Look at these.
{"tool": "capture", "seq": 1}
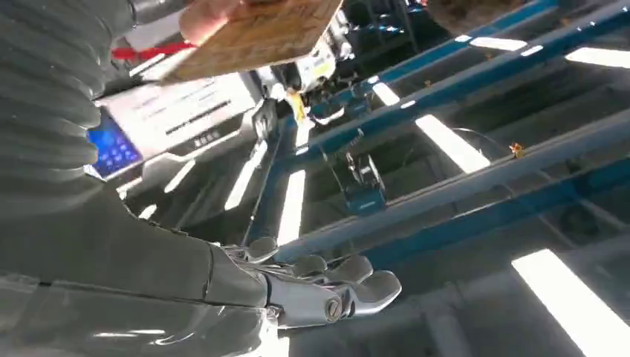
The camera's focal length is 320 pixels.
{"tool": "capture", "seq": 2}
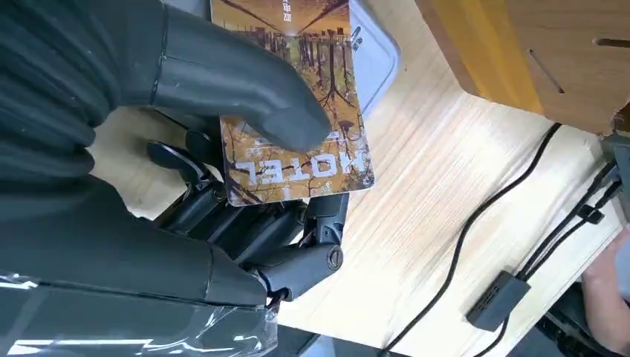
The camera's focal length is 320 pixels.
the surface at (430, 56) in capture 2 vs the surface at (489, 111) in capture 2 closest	the surface at (430, 56) in capture 2
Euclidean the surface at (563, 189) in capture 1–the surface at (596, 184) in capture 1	0.20 m
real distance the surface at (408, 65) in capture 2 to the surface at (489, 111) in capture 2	0.08 m
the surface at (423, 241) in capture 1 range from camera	2.14 m
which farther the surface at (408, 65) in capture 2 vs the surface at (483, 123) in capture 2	the surface at (483, 123) in capture 2
